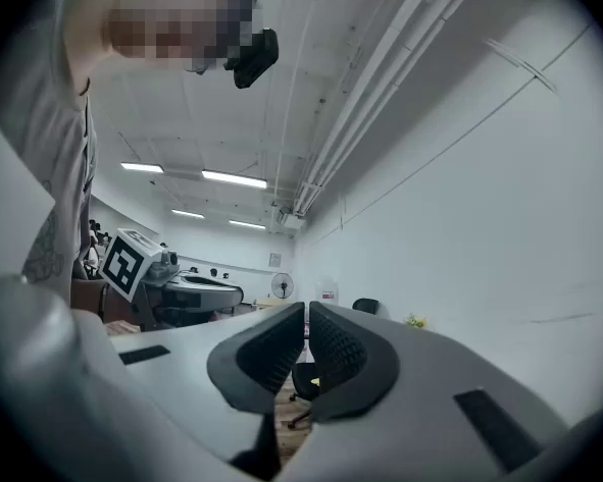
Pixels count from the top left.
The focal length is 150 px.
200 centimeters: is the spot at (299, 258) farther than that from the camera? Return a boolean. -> true
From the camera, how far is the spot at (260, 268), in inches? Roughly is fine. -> about 230 inches
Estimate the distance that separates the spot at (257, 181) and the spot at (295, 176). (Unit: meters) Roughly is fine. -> about 1.16 meters
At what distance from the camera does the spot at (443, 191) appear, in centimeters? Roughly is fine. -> about 75 centimeters
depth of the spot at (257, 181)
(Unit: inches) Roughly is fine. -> about 100 inches
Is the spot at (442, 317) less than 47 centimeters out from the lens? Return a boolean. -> false
